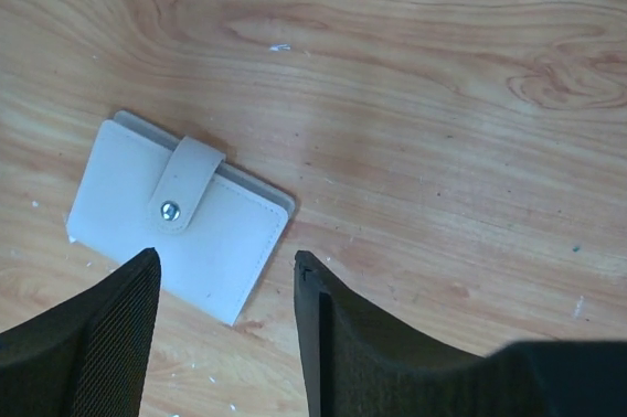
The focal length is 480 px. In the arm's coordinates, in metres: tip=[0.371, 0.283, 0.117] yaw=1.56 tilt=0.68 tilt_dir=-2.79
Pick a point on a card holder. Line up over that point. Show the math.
Card holder: at (167, 200)
Spot straight below the gripper: (283, 199)
Offset right in the image ≈ -0.055 m
Offset up in the image ≈ -0.001 m
Image right, in the arm's axes = (cos(yaw), sin(yaw)) = (cos(1.56), sin(1.56)) = (0.011, 1.000)
Image up, in the arm's axes = (-sin(yaw), cos(yaw)) = (-1.000, 0.011)
Move = offset right * image right + offset up * image up = -0.055 * (0.011, 1.000) + (-0.001) * (-1.000, 0.011) = (0.000, -0.055) m
Goal = tip + move = (0.371, 0.283) + (0.000, -0.055) = (0.371, 0.228) m
Distance to move = sqrt(0.000^2 + (-0.055)^2) = 0.055 m
Lined up before the move (within 0.02 m)? 0.055 >= 0.02, so no
